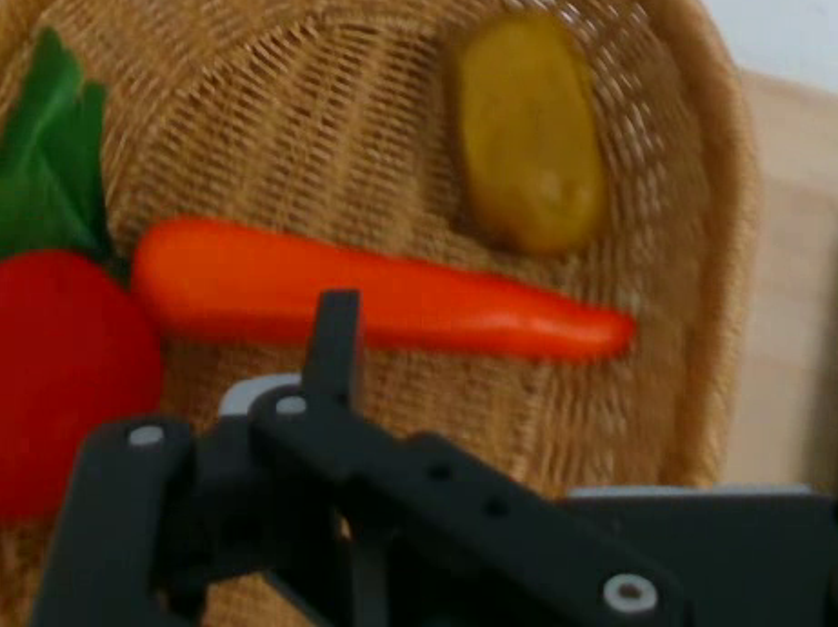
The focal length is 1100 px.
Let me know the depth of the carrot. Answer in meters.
About 0.381 metres.
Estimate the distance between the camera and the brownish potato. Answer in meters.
About 0.384 metres.
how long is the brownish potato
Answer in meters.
About 0.091 metres.
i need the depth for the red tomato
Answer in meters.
About 0.328 metres.
